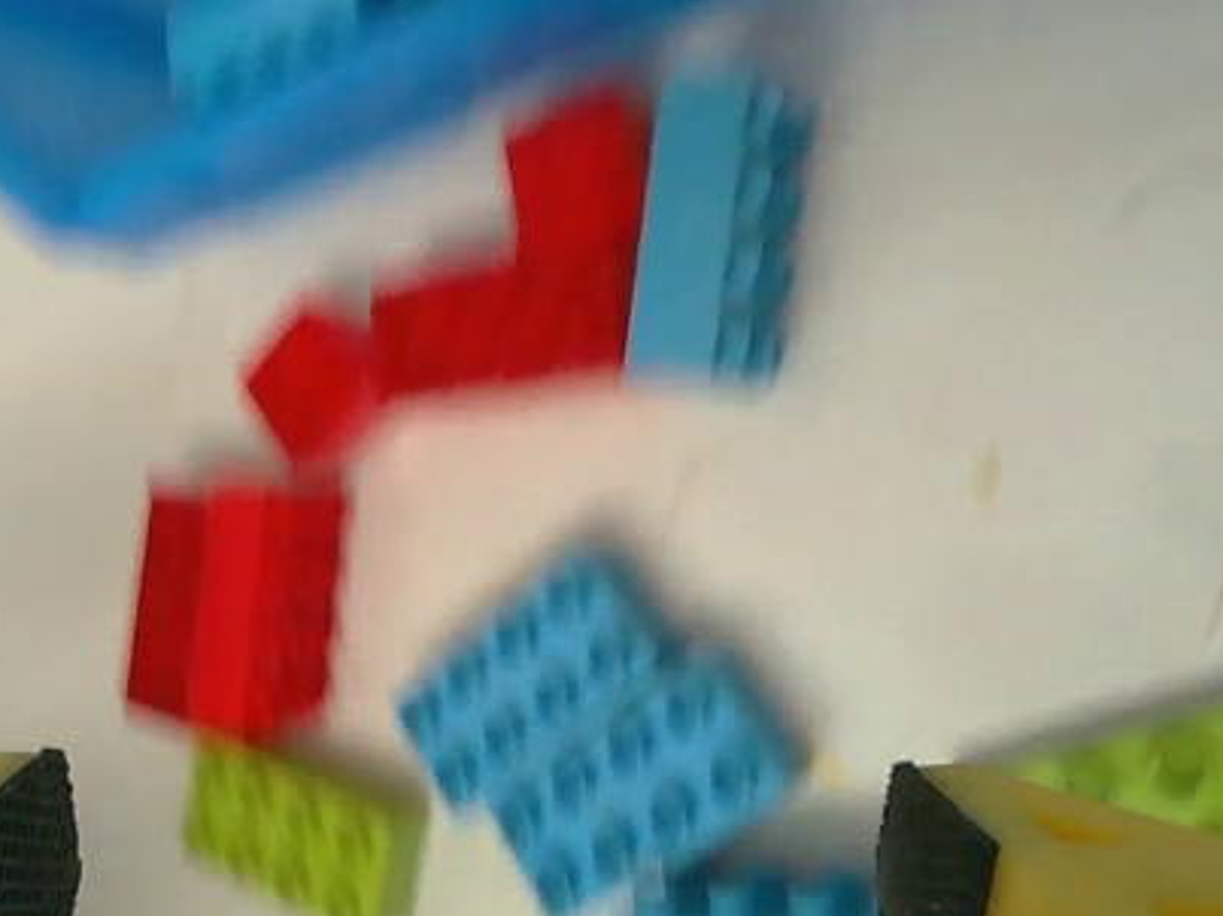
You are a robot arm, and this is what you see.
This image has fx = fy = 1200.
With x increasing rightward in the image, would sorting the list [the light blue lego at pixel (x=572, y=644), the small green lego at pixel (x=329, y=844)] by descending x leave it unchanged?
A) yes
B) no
A
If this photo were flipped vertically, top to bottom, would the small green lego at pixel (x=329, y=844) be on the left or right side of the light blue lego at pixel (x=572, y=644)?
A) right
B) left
B
